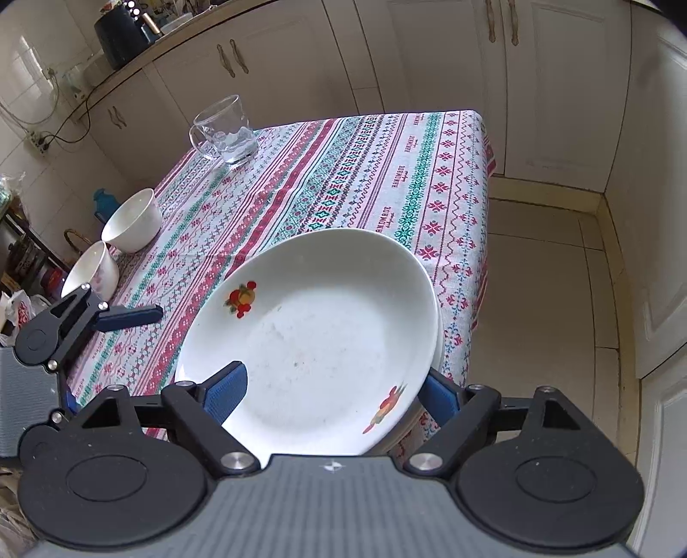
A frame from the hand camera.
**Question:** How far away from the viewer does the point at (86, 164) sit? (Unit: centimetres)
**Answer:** Maybe 132.0 centimeters.

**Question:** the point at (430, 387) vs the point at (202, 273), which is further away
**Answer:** The farther one is the point at (202, 273).

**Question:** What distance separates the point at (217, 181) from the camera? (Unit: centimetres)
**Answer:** Approximately 45.1 centimeters.

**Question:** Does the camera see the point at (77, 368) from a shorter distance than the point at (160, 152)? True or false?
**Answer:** true

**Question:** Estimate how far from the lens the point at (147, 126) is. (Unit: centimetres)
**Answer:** The depth is 117.2 centimeters.

